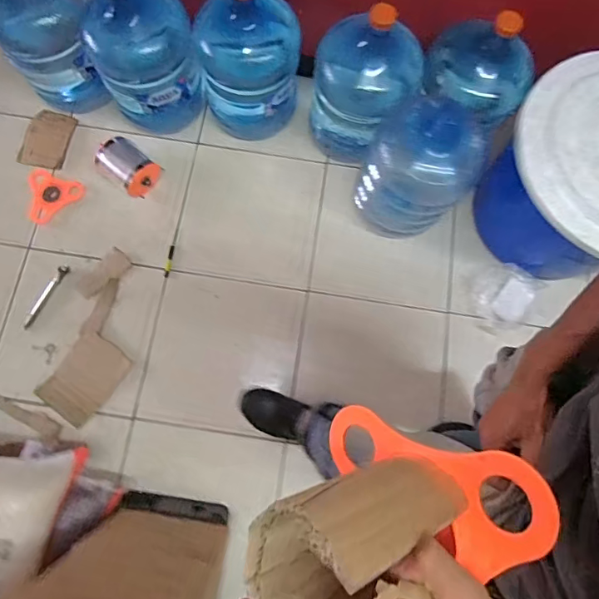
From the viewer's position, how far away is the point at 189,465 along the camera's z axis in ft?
4.170

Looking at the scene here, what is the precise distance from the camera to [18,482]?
96.3 cm

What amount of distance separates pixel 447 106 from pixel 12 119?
1.345 m

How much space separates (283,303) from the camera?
135.2 cm

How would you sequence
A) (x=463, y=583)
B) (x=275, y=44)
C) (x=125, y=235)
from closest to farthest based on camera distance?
(x=463, y=583)
(x=275, y=44)
(x=125, y=235)

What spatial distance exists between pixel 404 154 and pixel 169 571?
936 millimetres

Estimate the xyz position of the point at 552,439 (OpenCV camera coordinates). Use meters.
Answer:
(0.219, 0.118, 0.423)

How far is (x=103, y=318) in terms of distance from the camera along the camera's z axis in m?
1.293

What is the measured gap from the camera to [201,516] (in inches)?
45.22

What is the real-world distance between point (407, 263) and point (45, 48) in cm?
117.7

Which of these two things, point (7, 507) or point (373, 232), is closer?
point (7, 507)

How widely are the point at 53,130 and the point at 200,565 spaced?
1289mm

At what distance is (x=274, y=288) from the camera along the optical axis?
1.356 meters

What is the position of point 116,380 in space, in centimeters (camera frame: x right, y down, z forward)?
(-49.0, 20.9, 129.0)

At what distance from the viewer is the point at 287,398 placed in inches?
51.18

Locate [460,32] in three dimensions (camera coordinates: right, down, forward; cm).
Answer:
(38.8, -64.4, 105.5)

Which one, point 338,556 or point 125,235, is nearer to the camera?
point 338,556

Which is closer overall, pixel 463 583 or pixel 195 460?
pixel 463 583

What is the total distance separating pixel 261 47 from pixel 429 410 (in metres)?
1.079

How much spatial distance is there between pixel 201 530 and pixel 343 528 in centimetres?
91.0

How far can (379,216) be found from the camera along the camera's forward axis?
127.0 cm

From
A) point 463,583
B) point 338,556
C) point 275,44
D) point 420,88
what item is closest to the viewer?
point 338,556

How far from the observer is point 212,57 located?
1131mm
